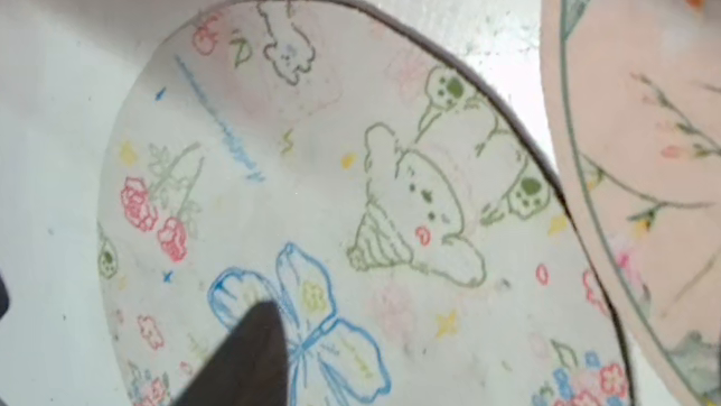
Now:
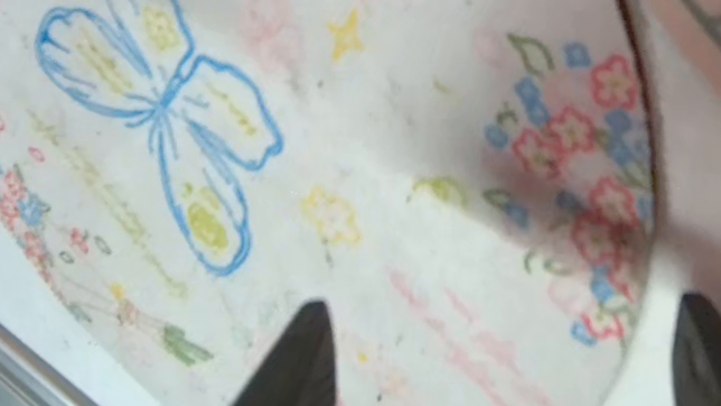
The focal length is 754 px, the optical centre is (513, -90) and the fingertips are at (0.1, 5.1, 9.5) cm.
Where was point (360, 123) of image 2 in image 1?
[448, 381]
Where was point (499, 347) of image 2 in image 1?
out of view
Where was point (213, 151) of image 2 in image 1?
[336, 386]
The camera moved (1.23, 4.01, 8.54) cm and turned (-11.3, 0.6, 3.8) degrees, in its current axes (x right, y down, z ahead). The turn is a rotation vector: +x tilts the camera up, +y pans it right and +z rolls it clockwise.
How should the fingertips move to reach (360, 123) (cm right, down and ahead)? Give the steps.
In image 1: (448, 381)
Lens distortion: small
With the camera's turn undone = (448, 381) rotated by (11.3, -0.6, -3.8) degrees = (470, 198)
Parallax in x = 470 − 360 = 110 px
Pixels from centre = 470 − 513 = -43 px
Depth = (focal length × move right − pixels from centre × move ahead) / parallax = (754 × 1.23 − (-43) × 8.54) / 110 = (927.42 − (-367.22)) / 110 = 1294.64 / 110 = 11.8 cm
Right of the camera ≈ -2.4 cm
Down from the camera ≈ 3.1 cm
From the fingertips = (right, down, depth) − fingertips = (-2.4, 3.1, 11.8) − (0.1, 5.1, 9.5) = (-2.5, -2.0, 2.3) cm
Between the fingers? no
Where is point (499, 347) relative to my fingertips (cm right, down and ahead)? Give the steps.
In image 1: out of view, so can't triangulate
Depth by eye ≈ 12.6 cm
Right of the camera ≈ -0.2 cm
Down from the camera ≈ 6.8 cm
From the fingertips = (right, down, depth) − fingertips = (-0.2, 6.8, 12.6) − (0.1, 5.1, 9.5) = (-0.3, 1.7, 3.1) cm
Between the fingers? no
